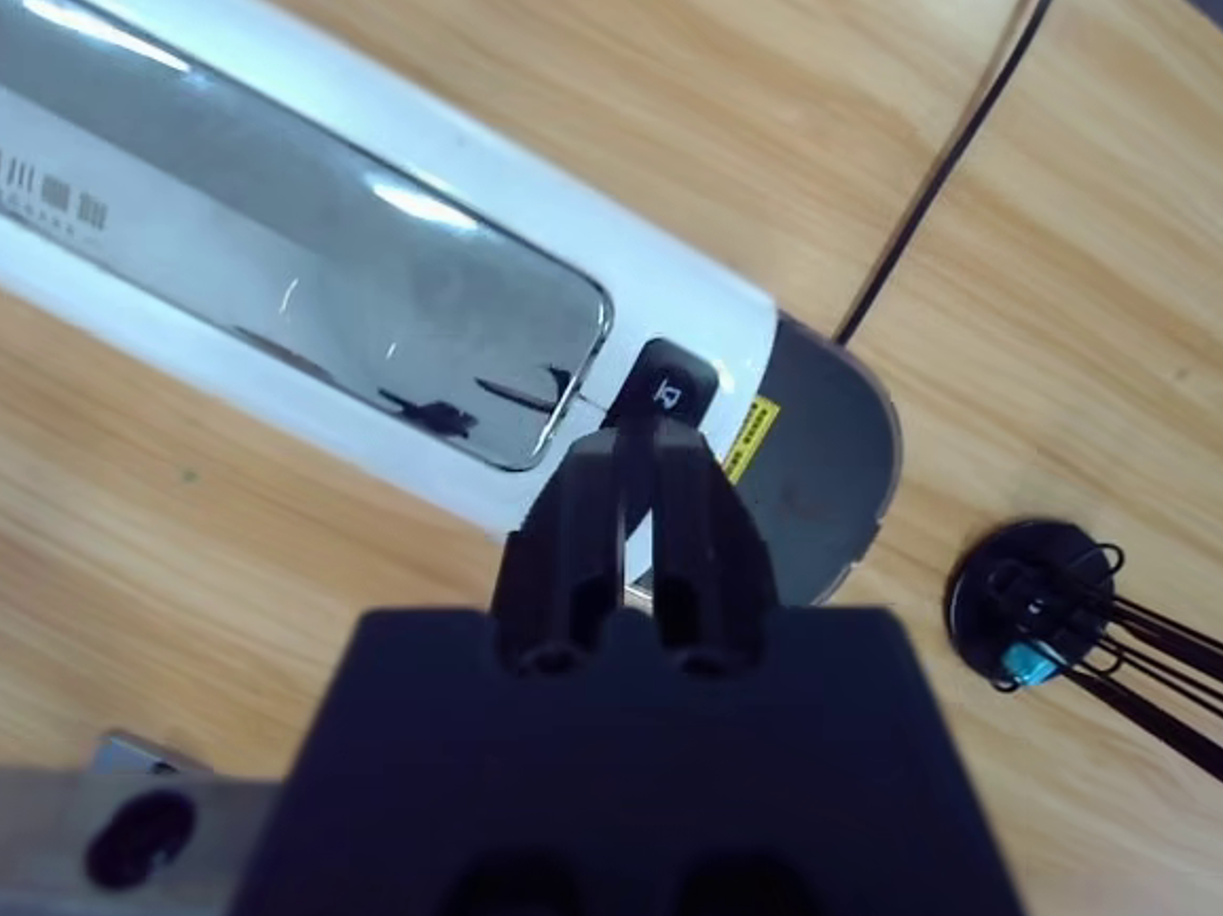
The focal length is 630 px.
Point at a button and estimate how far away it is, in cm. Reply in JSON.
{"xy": [669, 381], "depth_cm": 14.6}
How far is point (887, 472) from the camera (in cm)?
21.0
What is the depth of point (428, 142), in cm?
14.5
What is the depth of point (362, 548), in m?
0.37
